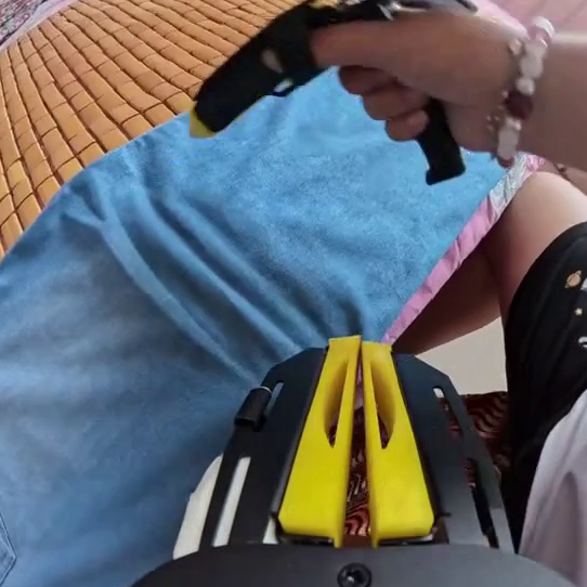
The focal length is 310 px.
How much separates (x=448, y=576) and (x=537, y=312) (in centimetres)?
31.5

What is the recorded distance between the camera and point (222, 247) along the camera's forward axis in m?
0.223

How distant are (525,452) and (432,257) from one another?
0.647ft

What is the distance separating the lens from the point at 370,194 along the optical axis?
0.816 feet

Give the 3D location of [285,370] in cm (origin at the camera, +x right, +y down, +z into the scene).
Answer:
(-0.3, 2.6, 10.3)

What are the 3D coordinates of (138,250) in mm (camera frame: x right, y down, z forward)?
(-115, -33, 216)

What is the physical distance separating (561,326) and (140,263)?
14.59 inches

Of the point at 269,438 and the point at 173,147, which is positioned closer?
the point at 269,438

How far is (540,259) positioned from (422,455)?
327 mm

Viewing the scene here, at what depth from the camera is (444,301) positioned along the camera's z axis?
1.645ft

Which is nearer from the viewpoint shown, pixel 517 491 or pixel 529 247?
pixel 517 491

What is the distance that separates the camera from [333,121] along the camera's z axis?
278mm

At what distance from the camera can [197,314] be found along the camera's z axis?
20.5cm

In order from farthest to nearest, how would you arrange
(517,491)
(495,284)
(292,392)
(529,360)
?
1. (495,284)
2. (529,360)
3. (517,491)
4. (292,392)

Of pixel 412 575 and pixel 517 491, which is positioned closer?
pixel 412 575

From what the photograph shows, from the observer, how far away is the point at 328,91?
298mm

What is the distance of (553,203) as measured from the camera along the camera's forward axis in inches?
11.46

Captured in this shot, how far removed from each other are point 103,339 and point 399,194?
25.6 centimetres

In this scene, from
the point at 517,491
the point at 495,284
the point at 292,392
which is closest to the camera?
the point at 292,392

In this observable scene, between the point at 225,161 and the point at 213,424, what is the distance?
0.665 ft

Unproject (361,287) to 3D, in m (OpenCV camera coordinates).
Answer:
(0.049, -0.005, 0.219)

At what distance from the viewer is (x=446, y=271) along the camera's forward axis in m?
0.297

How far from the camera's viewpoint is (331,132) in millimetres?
272
